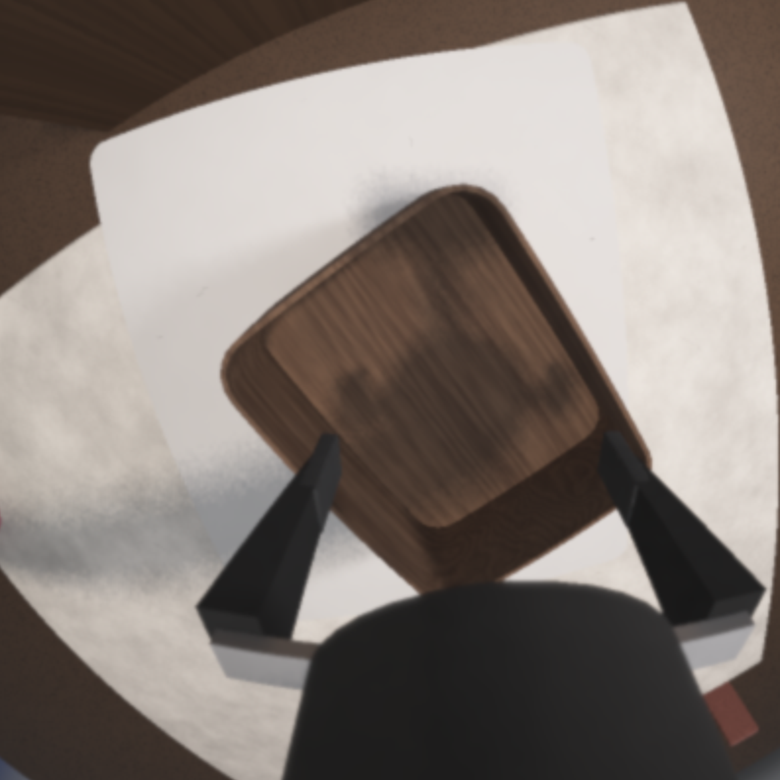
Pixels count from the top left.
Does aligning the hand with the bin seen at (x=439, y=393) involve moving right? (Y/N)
N
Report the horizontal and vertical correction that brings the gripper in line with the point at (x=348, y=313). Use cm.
Left 6.3 centimeters and up 2.8 centimeters
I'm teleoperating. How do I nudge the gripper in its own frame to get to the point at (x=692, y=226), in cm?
Right 14.8 centimeters, up 7.9 centimeters and forward 12.8 centimeters
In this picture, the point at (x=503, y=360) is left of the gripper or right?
Right
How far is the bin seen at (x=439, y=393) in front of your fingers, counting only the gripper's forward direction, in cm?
10.5 centimeters
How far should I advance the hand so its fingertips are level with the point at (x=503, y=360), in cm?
10.9 centimeters
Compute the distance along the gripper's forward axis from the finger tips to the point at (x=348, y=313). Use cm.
10.1 centimeters
